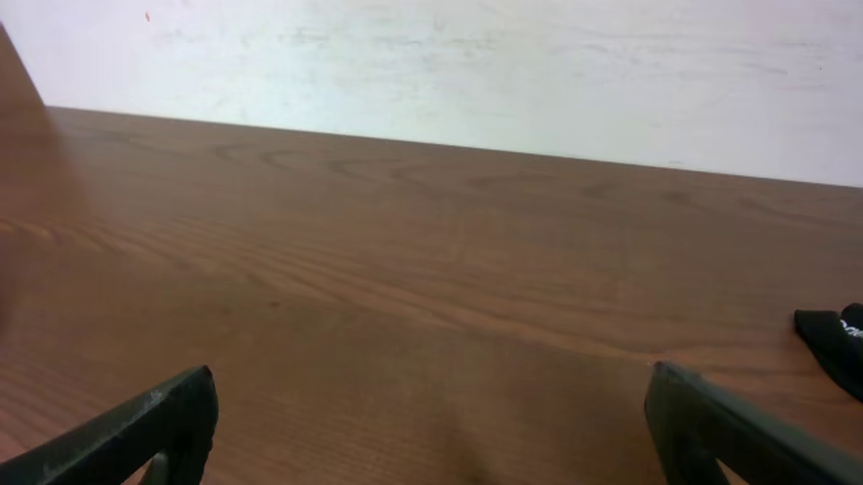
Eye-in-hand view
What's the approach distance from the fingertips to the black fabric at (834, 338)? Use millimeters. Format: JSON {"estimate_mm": 184}
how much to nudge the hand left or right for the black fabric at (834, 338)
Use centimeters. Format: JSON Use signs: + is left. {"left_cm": -29.0}
